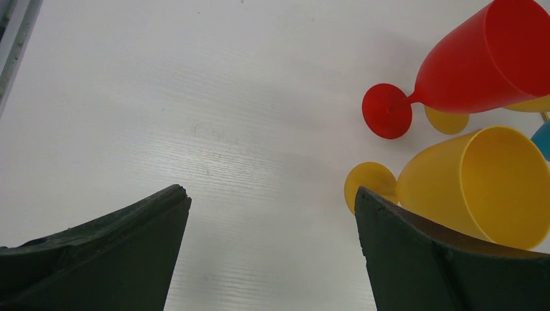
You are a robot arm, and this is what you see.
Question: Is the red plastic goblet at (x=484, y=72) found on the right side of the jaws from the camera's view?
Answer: yes

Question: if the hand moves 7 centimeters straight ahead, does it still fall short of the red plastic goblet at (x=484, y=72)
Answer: yes

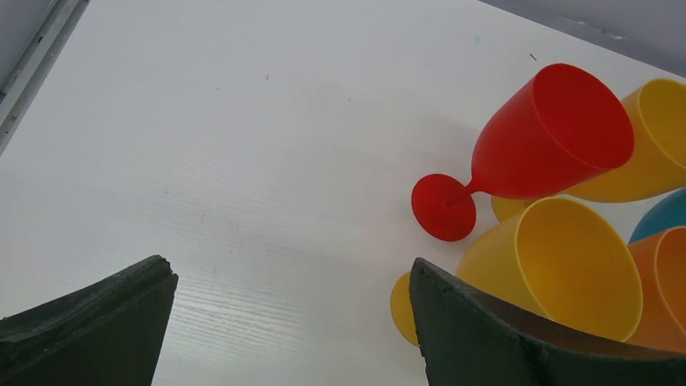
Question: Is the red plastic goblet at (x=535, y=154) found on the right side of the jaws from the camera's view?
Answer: yes

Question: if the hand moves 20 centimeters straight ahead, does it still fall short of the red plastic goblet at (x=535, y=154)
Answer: no

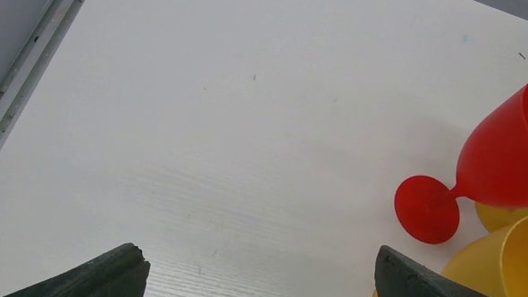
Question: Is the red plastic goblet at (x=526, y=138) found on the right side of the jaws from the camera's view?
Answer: yes

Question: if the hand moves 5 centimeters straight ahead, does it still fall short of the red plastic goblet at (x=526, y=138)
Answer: yes

